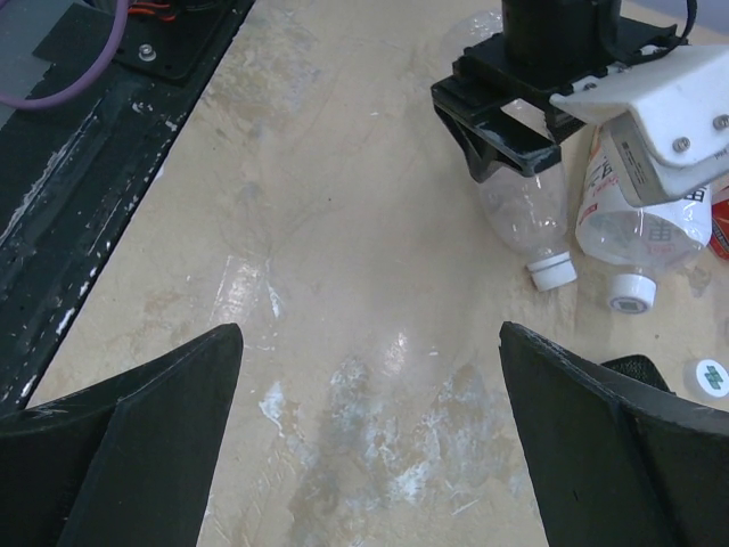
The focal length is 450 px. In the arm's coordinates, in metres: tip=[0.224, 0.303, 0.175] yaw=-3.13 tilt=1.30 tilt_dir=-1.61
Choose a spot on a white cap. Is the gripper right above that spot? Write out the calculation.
White cap: pixel (553, 272)
Going straight down, the gripper lands at: (328, 405)
Offset right in the picture ≈ 0.165 m
Offset up in the picture ≈ 0.099 m
Picture right, in the arm's axes = (cos(yaw), sin(yaw)) = (cos(-3.13), sin(-3.13)) = (-1.000, -0.012)
Picture up, in the arm's axes = (-sin(yaw), cos(yaw)) = (0.012, -1.000)
Move = offset right × picture right + offset up × picture up = 0.165 × (-1.000, -0.012) + 0.099 × (0.012, -1.000) = (-0.164, -0.101) m
Target = tip + move = (0.224, 0.303) + (-0.164, -0.101) = (0.060, 0.202) m
Distance to move = √((-0.164)² + (-0.101)²) = 0.193 m
Lined up (within 0.02 m)? 0.193 ≥ 0.02, so no
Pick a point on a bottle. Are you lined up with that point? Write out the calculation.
Bottle: pixel (525, 207)
Going straight down, the gripper lands at: (328, 405)
Offset right in the picture ≈ 0.159 m
Offset up in the picture ≈ 0.164 m
Picture right, in the arm's axes = (cos(yaw), sin(yaw)) = (cos(-3.13), sin(-3.13)) = (-1.000, -0.012)
Picture up, in the arm's axes = (-sin(yaw), cos(yaw)) = (0.012, -1.000)
Move = offset right × picture right + offset up × picture up = 0.159 × (-1.000, -0.012) + 0.164 × (0.012, -1.000) = (-0.157, -0.166) m
Target = tip + move = (0.224, 0.303) + (-0.157, -0.166) = (0.067, 0.137) m
Distance to move = √((-0.157)² + (-0.166)²) = 0.228 m
Lined up (within 0.02 m)? 0.228 ≥ 0.02, so no
